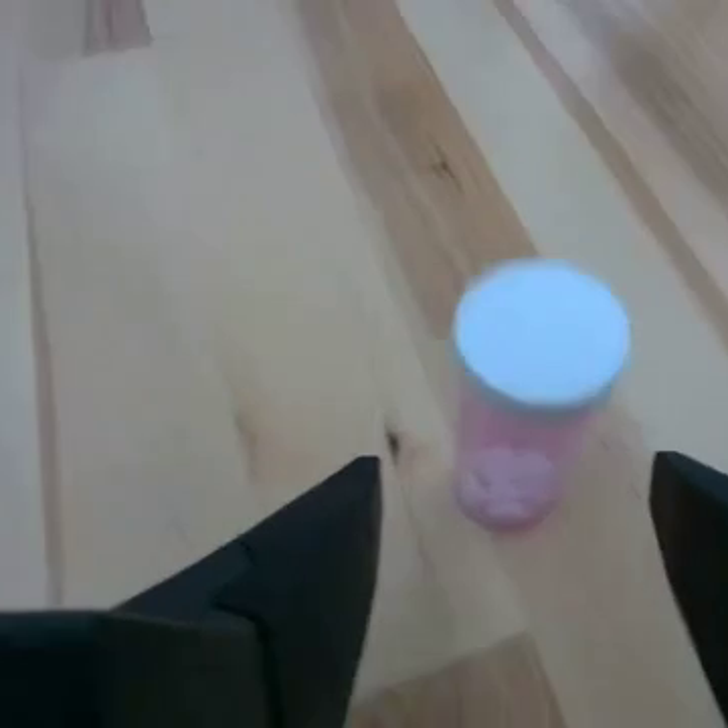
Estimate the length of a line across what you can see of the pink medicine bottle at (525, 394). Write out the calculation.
True size ≈ 2.2 cm
Edges: (462, 394), (607, 394)
Size in pixels = 607 − 462 = 145 px
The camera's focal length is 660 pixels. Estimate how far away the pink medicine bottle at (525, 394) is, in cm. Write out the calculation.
Distance from the camera = focal length × true size / size in pixels = 660 × 2.2 / 145 = 10.0 cm
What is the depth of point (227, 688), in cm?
5.3
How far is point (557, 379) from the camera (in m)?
0.09
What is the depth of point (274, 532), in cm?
7.6
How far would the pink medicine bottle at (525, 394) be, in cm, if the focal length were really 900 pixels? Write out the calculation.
Distance from the camera = focal length × true size / size in pixels = 900 × 2.2 / 145 = 13.7 cm
